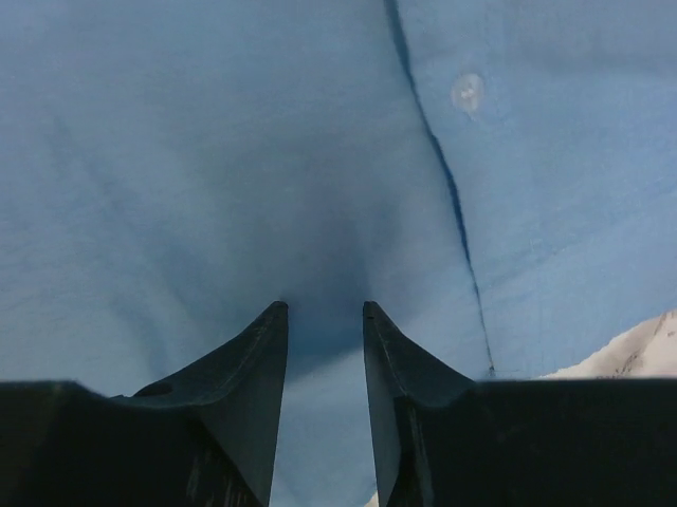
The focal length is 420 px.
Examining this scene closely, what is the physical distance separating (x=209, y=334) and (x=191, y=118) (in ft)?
0.273

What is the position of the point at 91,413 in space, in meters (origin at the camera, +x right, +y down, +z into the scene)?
(-0.024, 0.015, 0.039)

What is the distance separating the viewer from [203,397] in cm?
6.9

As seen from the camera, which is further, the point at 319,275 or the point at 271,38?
the point at 319,275

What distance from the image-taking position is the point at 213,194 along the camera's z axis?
0.446ft

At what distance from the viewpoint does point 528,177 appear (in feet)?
0.495

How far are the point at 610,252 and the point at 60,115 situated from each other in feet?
0.679

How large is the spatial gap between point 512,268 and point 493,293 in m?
0.014

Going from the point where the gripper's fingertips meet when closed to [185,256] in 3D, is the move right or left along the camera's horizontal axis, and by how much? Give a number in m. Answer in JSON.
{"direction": "left", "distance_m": 0.049}

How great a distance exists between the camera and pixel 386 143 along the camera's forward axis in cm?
13.6

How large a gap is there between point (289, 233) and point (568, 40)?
109mm

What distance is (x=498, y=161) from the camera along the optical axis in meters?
0.145

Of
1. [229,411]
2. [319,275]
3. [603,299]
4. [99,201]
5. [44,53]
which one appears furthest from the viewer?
[603,299]

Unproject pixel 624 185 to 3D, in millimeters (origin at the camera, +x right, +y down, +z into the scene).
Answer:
(110, -27, 159)

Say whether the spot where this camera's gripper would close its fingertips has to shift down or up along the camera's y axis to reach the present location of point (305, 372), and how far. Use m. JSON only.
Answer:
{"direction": "down", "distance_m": 0.031}

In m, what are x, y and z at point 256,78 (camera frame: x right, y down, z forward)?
(-0.024, -0.051, 0.119)

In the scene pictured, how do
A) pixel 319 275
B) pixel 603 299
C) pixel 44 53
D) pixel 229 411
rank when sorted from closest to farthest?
pixel 229 411, pixel 44 53, pixel 319 275, pixel 603 299

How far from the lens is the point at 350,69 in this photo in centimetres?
12.3

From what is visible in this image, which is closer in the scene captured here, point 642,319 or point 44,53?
point 44,53

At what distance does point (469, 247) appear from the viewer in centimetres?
16.5

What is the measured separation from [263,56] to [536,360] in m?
0.186

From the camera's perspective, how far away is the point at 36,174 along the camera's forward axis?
12.1 cm

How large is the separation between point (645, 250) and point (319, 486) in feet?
0.644

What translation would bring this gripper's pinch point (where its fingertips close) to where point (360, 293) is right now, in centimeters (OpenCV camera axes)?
(1.4, -0.5, 1.7)

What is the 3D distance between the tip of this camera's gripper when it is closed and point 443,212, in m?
0.057

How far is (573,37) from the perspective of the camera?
0.126 metres
